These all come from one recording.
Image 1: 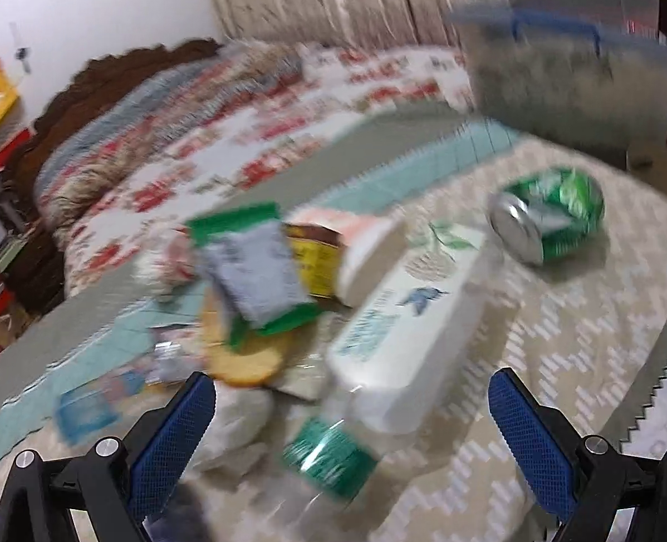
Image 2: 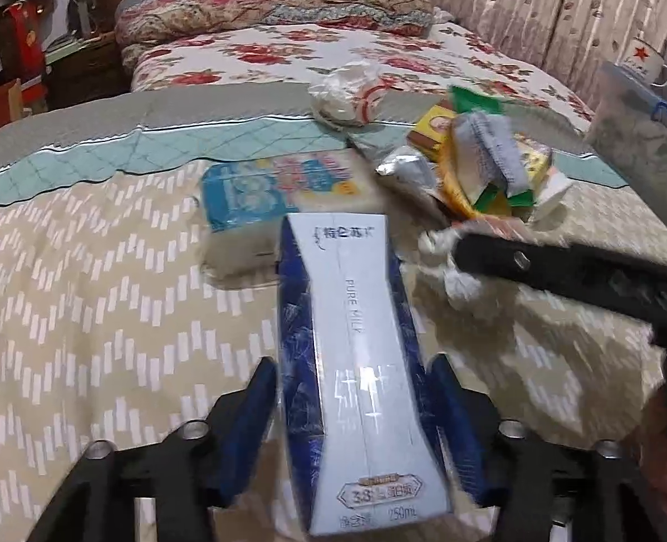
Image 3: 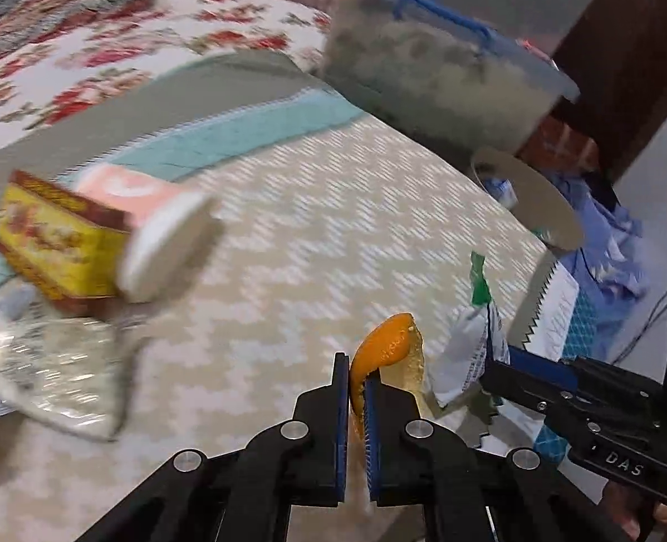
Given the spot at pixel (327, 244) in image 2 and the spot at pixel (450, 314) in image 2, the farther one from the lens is the spot at pixel (450, 314) in image 2.
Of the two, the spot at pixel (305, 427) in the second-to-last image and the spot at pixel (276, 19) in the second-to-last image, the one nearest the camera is the spot at pixel (305, 427) in the second-to-last image.
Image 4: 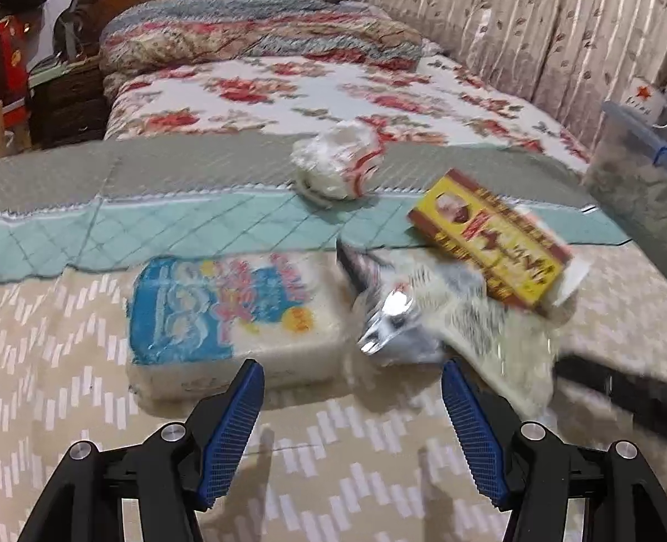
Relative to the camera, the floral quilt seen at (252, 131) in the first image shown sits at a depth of 982 mm.
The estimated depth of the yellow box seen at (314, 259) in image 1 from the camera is 235 mm.
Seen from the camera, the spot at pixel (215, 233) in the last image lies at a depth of 238 mm.
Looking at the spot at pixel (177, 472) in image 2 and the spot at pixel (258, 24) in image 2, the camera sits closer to the spot at pixel (177, 472) in image 2.
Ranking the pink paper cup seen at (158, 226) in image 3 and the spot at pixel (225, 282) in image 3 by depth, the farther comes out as the spot at pixel (225, 282) in image 3.
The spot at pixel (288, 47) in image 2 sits 844 mm from the camera.
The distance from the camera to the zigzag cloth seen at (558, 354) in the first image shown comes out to 184 mm.
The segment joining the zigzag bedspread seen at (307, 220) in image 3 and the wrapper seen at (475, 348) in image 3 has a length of 162 mm.
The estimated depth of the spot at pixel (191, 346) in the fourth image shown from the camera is 131 mm.
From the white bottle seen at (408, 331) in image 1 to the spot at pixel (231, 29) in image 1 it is 2520 mm.
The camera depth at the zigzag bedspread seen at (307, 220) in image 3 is 267 mm.
